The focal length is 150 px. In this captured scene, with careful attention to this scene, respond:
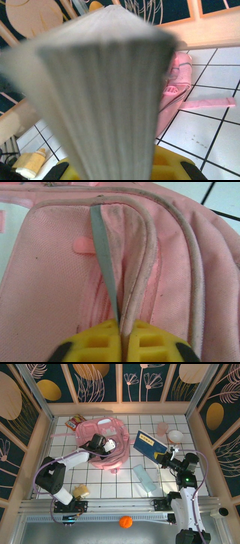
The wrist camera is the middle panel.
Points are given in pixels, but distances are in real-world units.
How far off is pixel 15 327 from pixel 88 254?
8.8cm

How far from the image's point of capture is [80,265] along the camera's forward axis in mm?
125

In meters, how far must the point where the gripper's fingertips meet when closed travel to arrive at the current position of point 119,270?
0.038

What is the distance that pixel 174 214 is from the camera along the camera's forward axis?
4.65 inches

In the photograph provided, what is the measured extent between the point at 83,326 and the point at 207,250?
0.367 feet

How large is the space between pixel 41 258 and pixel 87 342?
0.098 metres

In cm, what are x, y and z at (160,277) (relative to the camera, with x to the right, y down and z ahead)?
(2.9, 0.4, 10.5)

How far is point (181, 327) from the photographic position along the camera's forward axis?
0.097m

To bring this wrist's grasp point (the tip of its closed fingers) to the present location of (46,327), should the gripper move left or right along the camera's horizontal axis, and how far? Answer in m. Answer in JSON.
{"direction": "left", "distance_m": 0.061}

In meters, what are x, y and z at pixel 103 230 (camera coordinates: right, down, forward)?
(-0.012, -0.033, 0.115)

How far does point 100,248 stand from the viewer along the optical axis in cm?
11.4

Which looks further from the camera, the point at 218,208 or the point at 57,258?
the point at 218,208

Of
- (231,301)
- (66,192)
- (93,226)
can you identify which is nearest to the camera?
(231,301)

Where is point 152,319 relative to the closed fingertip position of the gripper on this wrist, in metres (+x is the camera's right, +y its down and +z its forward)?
(0.020, -0.003, 0.005)

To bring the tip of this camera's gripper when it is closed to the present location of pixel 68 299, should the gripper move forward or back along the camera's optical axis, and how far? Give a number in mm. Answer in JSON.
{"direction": "forward", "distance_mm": 29}

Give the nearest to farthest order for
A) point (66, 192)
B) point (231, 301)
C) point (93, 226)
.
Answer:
point (231, 301)
point (93, 226)
point (66, 192)

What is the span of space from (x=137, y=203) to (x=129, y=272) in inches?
2.32

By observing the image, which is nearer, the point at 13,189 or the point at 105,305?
the point at 105,305

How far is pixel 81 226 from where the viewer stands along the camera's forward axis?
0.129 m

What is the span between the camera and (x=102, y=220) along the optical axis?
117 millimetres

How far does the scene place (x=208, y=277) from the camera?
10.8 centimetres

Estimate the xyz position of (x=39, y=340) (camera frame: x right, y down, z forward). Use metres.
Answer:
(-0.065, 0.056, 0.120)

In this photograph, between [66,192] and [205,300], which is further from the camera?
[66,192]

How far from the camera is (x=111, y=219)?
0.390 ft

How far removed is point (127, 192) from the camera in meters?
0.132

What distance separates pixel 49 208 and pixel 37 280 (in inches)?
2.68

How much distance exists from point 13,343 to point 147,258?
0.129m
